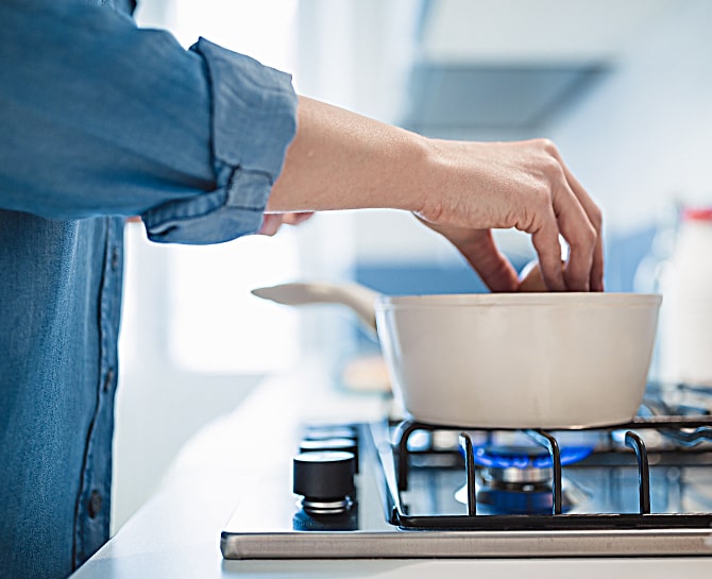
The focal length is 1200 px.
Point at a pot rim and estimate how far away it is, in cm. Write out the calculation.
Location: (522, 299)
Endpoints: (375, 303), (660, 299)
Apparent span = sqrt((660 - 375)^2 + (303 - 299)^2) = 285 px
True span: about 18.9 cm
Depth = focal length * true span / apparent span = 1200 * 18.9 / 285 = 79.6 cm
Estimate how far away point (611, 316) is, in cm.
80.7
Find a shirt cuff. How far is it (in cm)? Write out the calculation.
Location: (234, 151)
Endpoints: (202, 242), (264, 66)
Apparent span = sqrt((264 - 202)^2 + (242 - 66)^2) = 187 px
True span: about 10.4 cm
Depth = focal length * true span / apparent span = 1200 * 10.4 / 187 = 66.7 cm
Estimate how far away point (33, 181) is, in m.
0.638
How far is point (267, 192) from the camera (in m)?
0.681
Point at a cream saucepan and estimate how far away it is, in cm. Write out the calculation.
Location: (505, 354)
Endpoints: (256, 293), (645, 370)
Apparent span = sqrt((645 - 256)^2 + (370 - 293)^2) = 397 px
True span: about 26.7 cm
Depth = focal length * true span / apparent span = 1200 * 26.7 / 397 = 80.7 cm
